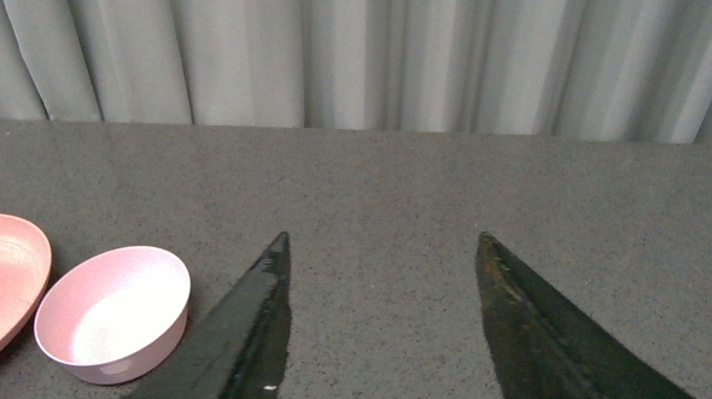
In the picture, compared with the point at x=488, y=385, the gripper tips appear higher.
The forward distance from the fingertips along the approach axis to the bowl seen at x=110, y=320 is 214 millimeters.
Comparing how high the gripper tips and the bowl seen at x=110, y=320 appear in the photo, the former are higher.
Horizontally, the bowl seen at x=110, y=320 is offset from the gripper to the left.
